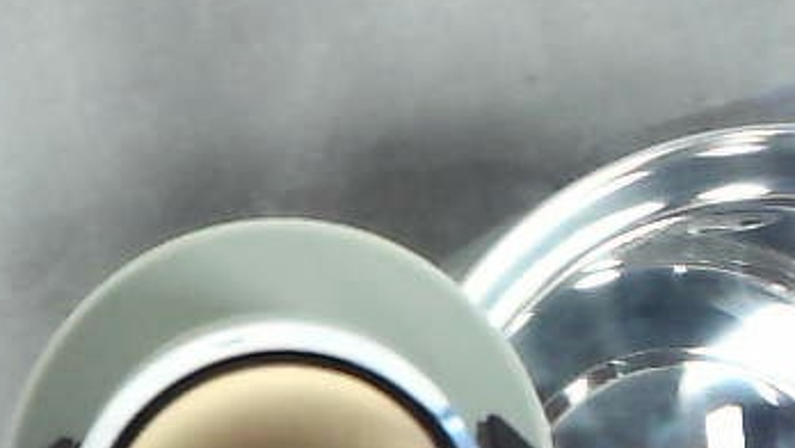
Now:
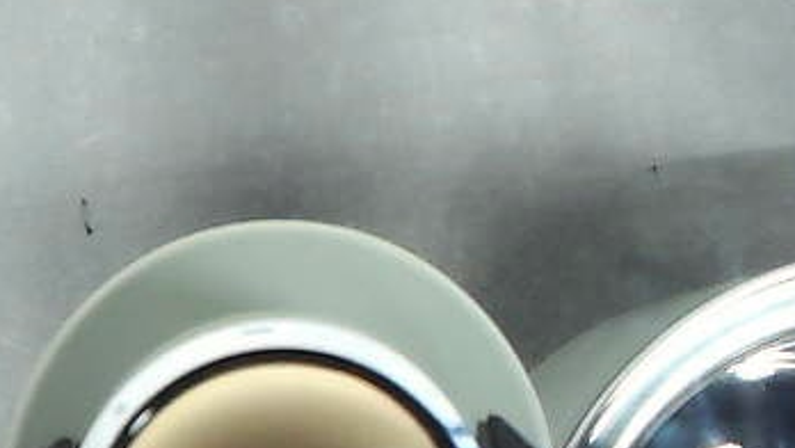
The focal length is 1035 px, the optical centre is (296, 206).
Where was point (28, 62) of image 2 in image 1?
out of view
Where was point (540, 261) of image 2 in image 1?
[426, 184]
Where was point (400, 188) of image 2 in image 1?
[279, 125]
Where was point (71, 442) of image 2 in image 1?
on the gripper
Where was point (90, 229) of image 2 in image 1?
out of view
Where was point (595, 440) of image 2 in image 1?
hidden
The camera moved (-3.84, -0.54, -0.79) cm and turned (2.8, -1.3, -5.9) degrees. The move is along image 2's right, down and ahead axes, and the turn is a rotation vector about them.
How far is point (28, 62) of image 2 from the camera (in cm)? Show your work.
Same point in image 1: out of view, so can't triangulate
Depth by eye ≈ 44.3 cm
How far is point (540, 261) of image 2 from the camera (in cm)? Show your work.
Same point in image 1: (426, 184)
Lens distortion: small
Corrected for the turn = (426, 184) rotated by (-2.8, 1.3, 5.9) degrees = (449, 249)
Shift in x = 449 − 540 = -91 px
Pixels from centre = 449 − 296 = 153 px
Depth = (focal length × move right − pixels from centre × move ahead) ÷ shift = (1035 × (-3.84) − 153 × (-0.79)) ÷ (-91) = (-3974.4 − (-120.87)) ÷ (-91) = -3853.53 ÷ (-91) = 42.3 cm
